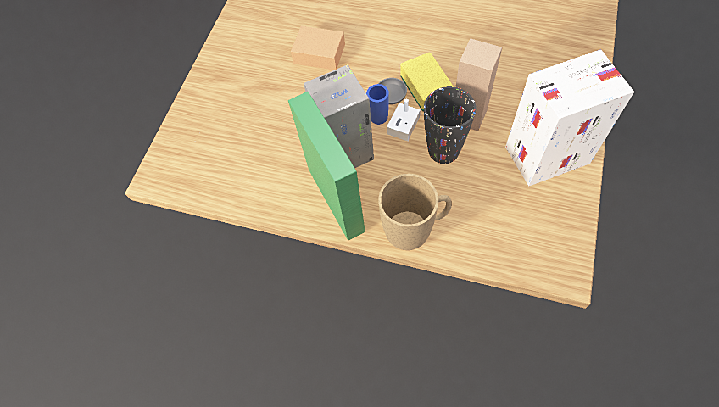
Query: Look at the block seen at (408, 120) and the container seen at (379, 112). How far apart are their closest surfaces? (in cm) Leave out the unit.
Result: 1.1
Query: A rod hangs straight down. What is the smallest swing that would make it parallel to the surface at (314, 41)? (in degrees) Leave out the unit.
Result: 90
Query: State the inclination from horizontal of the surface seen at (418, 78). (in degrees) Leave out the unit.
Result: 0
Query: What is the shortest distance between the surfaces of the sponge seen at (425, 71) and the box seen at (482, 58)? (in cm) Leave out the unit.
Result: 1.5
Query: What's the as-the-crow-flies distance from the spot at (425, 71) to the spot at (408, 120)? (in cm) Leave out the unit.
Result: 11.2
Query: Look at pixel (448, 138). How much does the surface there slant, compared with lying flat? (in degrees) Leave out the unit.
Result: 85
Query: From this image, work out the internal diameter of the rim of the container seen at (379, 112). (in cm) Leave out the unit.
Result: 3.2
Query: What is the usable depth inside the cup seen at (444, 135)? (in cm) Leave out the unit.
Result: 13.2
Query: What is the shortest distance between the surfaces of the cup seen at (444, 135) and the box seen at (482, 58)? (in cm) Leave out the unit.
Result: 2.2
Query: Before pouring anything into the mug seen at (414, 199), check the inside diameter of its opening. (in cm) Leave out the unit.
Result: 8.5
